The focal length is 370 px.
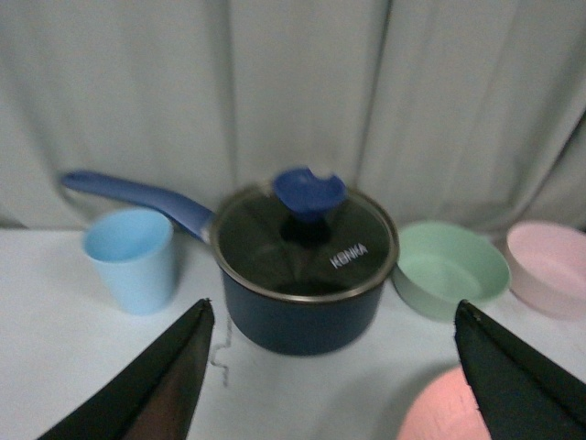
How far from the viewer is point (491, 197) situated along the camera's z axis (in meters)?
0.439

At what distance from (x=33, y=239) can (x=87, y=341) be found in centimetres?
18.1

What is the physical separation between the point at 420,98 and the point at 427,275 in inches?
7.71

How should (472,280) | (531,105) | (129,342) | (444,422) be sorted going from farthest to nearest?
(472,280) → (531,105) → (129,342) → (444,422)

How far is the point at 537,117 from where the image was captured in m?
0.368

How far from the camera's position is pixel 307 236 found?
1.045 feet

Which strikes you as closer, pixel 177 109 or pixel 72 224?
pixel 177 109

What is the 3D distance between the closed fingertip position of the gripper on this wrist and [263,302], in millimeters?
189

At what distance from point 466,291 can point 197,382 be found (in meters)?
0.379

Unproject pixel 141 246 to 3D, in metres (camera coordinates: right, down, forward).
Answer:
(-0.151, 0.021, 0.365)

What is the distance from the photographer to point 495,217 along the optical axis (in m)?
0.456

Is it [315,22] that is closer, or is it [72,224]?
[315,22]

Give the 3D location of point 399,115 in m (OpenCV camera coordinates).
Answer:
(0.101, -0.104, 0.343)

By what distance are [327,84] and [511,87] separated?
181mm

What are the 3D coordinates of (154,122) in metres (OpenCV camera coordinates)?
(-0.129, -0.096, 0.340)

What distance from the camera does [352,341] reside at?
1.124 ft

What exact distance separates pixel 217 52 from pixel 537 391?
1.031 feet

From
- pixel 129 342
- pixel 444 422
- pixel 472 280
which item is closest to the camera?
pixel 444 422

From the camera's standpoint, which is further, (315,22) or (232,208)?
(232,208)

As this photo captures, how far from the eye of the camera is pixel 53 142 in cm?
36.0

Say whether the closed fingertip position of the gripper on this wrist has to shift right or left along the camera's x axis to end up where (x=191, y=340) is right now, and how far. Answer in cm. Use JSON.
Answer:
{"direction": "left", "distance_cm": 3.2}

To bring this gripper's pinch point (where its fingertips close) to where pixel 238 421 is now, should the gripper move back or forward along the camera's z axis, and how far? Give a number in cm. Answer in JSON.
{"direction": "forward", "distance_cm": 18.5}

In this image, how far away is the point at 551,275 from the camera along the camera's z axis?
0.431m

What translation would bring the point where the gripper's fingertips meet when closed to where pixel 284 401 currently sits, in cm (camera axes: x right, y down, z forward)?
(-1.6, 12.4, 19.9)

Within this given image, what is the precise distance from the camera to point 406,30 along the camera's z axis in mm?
290

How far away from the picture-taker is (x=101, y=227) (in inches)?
13.31

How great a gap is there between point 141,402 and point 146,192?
1.059 ft
